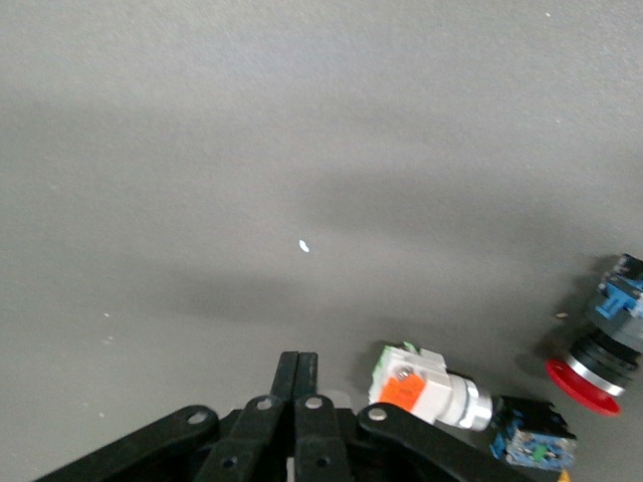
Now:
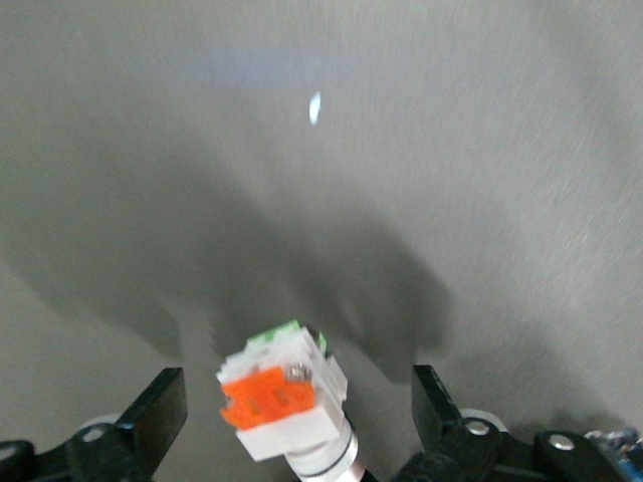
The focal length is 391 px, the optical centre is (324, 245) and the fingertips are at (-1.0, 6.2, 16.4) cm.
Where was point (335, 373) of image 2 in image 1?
[428, 357]
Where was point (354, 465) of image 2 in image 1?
[479, 398]
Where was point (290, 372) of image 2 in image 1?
[399, 375]
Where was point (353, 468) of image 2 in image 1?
[480, 401]
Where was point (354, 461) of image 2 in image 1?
[478, 395]
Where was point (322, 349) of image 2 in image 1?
[411, 350]
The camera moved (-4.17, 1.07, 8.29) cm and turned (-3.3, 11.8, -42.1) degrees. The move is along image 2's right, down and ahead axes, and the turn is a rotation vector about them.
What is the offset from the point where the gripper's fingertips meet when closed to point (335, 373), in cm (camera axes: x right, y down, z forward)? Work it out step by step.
Same point in image 1: (428, 357)
Lens distortion: small
With the camera's turn undone = (428, 357) rotated by (3.3, -11.8, 42.1) degrees = (261, 345)
Shift in x = 261 - 335 = -74 px
Pixels from centre = 261 - 324 = -63 px
Depth = (focal length · move right - pixels from centre · move ahead) / shift = (391 · (-4.17) - (-63) · 8.29) / (-74) = (-1630.47 - (-522.27)) / (-74) = -1108.2 / (-74) = 15.0 cm
Right of the camera = (x - centre x) · depth / focal length = (335 - 324) · 15.0 / 391 = 0.4 cm
Down from the camera = (y - centre y) · depth / focal length = (373 - 245) · 15.0 / 391 = 4.9 cm
From the fingertips = (right, down, depth) - fingertips = (0.4, 4.9, 15.0) - (-1.0, 6.2, 16.4) = (1.4, -1.3, -1.4) cm
Between the fingers? maybe
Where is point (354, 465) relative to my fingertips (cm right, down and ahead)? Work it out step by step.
Same point in image 1: (479, 398)
Lens distortion: small
With the camera's turn undone = (479, 398) rotated by (3.3, -11.8, 42.1) degrees = (271, 404)
Shift in x = 271 - 354 = -83 px
Pixels from centre = 271 - 324 = -53 px
Depth = (focal length · move right - pixels from centre · move ahead) / shift = (391 · (-4.17) - (-53) · 8.29) / (-83) = (-1630.47 - (-439.37)) / (-83) = -1191.1 / (-83) = 14.4 cm
Right of the camera = (x - centre x) · depth / focal length = (354 - 324) · 14.4 / 391 = 1.1 cm
Down from the camera = (y - centre y) · depth / focal length = (465 - 245) · 14.4 / 391 = 8.1 cm
From the fingertips = (right, down, depth) - fingertips = (1.1, 8.1, 14.4) - (-1.0, 6.2, 16.4) = (2.1, 1.9, -2.0) cm
Between the fingers? maybe
